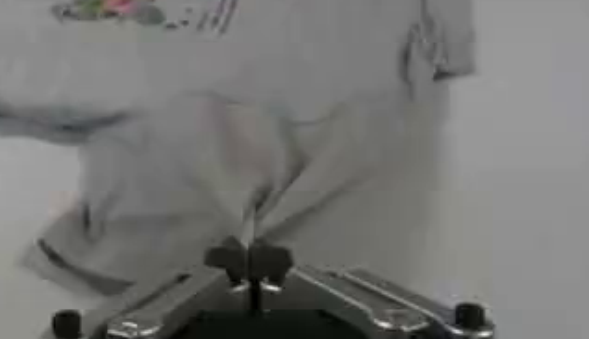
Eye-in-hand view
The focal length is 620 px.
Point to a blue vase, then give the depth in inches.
Not visible.
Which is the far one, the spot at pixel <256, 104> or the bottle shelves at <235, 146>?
Can't see any bottle shelves.
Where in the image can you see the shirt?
<191, 17>
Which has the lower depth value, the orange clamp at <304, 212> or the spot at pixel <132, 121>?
Not in view.
